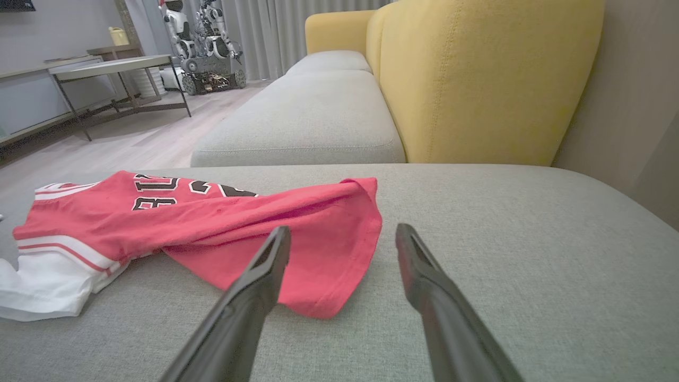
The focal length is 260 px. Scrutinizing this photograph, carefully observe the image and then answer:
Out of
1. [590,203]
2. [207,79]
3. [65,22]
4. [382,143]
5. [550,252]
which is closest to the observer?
[550,252]

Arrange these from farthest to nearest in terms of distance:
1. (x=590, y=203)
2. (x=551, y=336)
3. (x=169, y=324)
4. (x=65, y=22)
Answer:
1. (x=65, y=22)
2. (x=590, y=203)
3. (x=169, y=324)
4. (x=551, y=336)

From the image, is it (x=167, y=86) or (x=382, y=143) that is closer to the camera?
(x=382, y=143)

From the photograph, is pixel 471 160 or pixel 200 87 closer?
pixel 471 160

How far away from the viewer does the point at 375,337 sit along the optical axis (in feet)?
0.66

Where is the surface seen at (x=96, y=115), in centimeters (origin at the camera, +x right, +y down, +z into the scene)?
(-213.1, -85.0, 219.4)

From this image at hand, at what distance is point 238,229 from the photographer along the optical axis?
0.756 feet

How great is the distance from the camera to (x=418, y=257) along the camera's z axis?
0.09 metres

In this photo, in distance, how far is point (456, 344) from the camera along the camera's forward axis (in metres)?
0.07

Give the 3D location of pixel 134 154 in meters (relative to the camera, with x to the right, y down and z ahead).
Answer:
(-1.245, -0.354, 1.548)

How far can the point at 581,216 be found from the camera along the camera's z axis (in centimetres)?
31.1

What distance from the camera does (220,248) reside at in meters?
0.24

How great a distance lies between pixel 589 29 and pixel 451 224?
46.5cm

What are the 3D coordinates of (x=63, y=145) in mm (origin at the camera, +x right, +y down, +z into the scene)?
(-1986, -486, 1785)

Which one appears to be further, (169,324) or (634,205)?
(634,205)

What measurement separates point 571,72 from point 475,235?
432mm

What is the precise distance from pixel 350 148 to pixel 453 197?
340 mm

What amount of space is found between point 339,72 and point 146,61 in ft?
4.68

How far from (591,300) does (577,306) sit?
1.7 cm

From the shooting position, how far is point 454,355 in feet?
0.21

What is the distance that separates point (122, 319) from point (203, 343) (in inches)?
9.11

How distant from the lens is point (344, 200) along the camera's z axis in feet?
0.76

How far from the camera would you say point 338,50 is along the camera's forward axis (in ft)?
8.26
